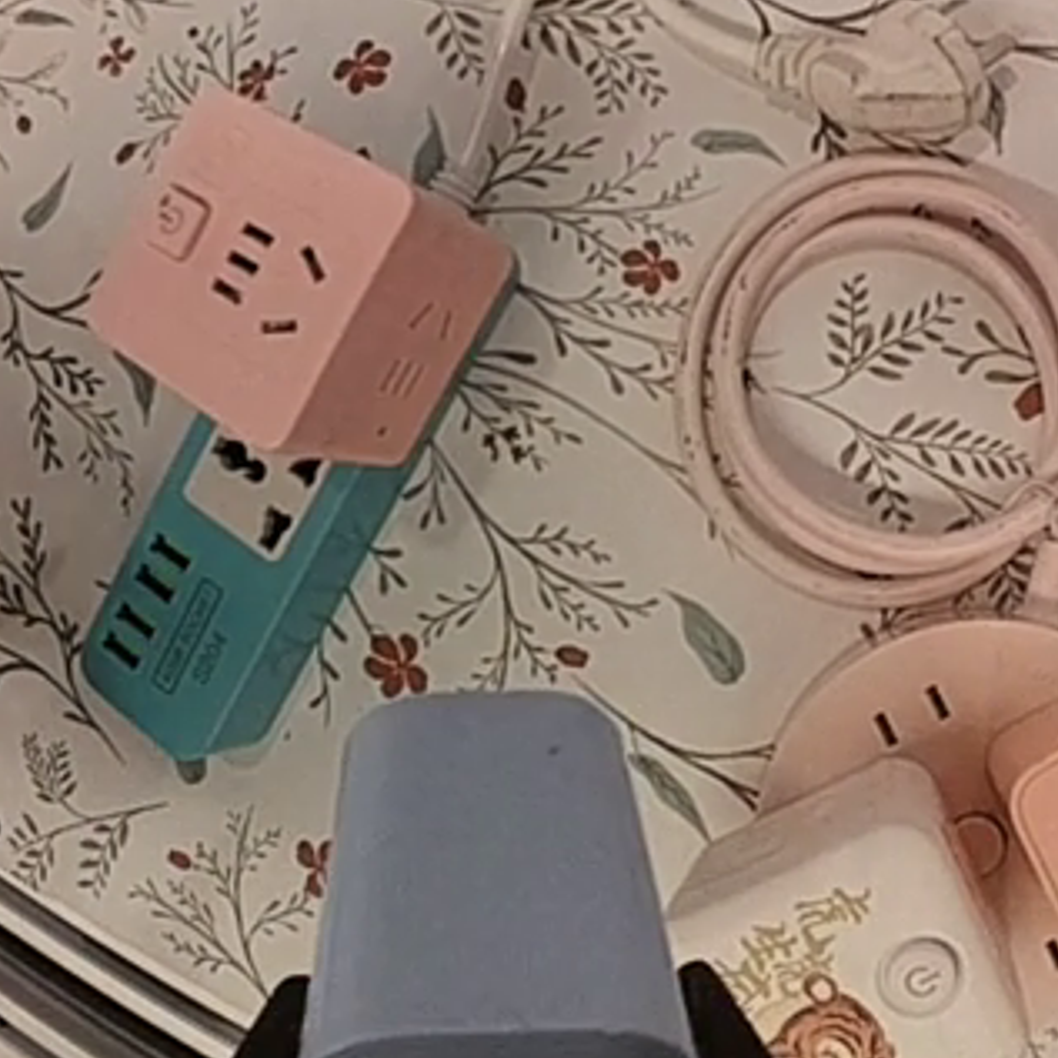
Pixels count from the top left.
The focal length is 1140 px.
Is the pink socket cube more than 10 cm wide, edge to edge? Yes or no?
no
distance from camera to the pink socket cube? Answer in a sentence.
It's roughly 21.4 cm from the lens.
